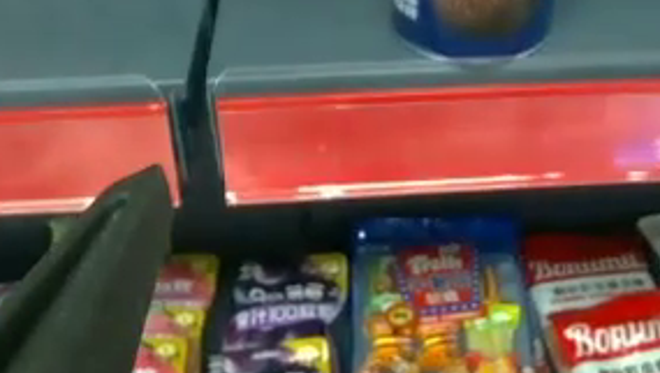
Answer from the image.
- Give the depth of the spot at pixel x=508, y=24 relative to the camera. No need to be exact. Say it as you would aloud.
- twenty-eight centimetres
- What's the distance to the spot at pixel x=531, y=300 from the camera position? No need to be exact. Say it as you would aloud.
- sixty-nine centimetres
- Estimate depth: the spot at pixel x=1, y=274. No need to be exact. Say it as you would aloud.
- eighty centimetres
